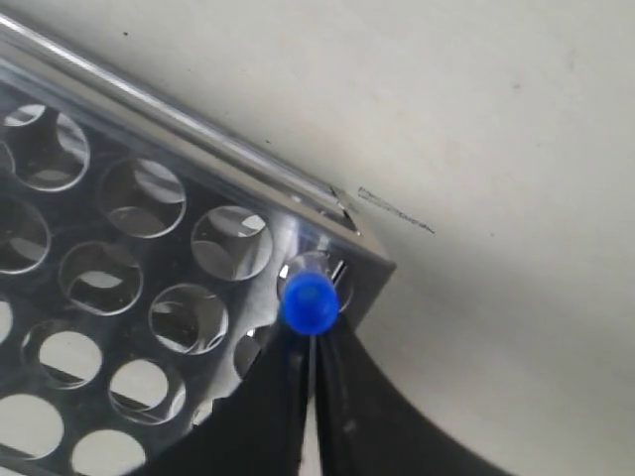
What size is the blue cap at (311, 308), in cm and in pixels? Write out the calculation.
Real span ≈ 1.3 cm
Endpoints: (311, 272), (311, 334)
Span in pixels = 334 - 272 = 62 px
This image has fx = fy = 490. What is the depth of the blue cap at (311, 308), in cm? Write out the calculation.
Distance = focal length * real span / span in pixels = 490 * 1.3 / 62 = 10.3 cm
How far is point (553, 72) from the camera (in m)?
0.216
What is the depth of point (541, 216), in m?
0.233
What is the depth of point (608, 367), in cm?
25.8
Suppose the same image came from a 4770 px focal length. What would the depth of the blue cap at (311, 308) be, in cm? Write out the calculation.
Distance = focal length * real span / span in pixels = 4770 * 1.3 / 62 = 100.0 cm
